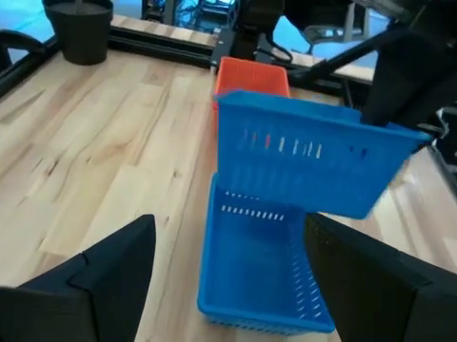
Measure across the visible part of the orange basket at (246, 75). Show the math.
Physical size ≈ 11.6 cm
Edge pixels: (218, 76), (287, 77)
Apparent size = √((287 - 218)² + (77 - 76)²) = 69 px
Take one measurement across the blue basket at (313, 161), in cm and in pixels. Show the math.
Physical size ≈ 9.7 cm
Edge pixels: (218, 141), (396, 171)
Apparent size = √((396 - 218)² + (171 - 141)²) = 181 px
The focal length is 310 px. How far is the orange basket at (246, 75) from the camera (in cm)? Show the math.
Depth = focal length · physical size / apparent size = 310 · 11.6 / 69 = 52.1 cm
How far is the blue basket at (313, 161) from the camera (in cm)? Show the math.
Depth = focal length · physical size / apparent size = 310 · 9.7 / 181 = 16.6 cm
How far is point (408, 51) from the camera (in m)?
0.187
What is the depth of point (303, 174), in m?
0.173
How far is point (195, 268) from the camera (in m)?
0.329
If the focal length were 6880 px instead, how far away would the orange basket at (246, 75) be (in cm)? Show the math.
Depth = focal length · physical size / apparent size = 6880 · 11.6 / 69 = 1156.6 cm
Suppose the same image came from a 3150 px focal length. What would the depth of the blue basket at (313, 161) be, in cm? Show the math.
Depth = focal length · physical size / apparent size = 3150 · 9.7 / 181 = 168.8 cm
